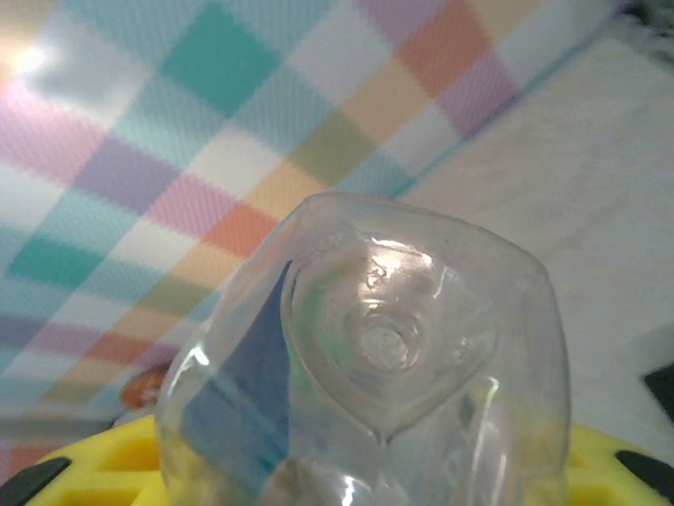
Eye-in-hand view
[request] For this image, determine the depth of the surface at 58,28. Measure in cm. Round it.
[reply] 35
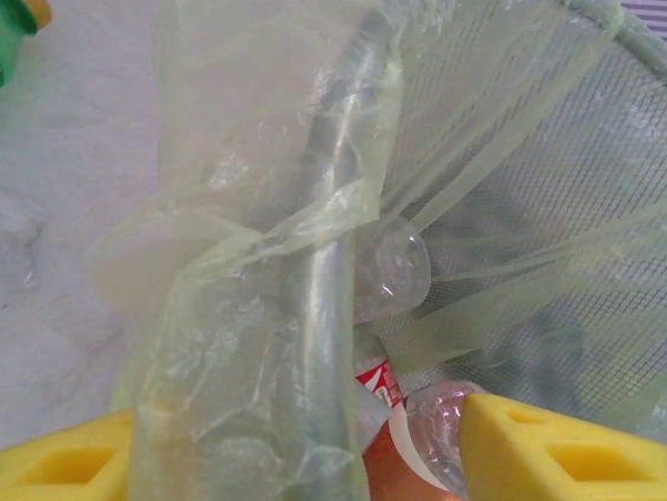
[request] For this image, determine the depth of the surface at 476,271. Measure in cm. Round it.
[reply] 29
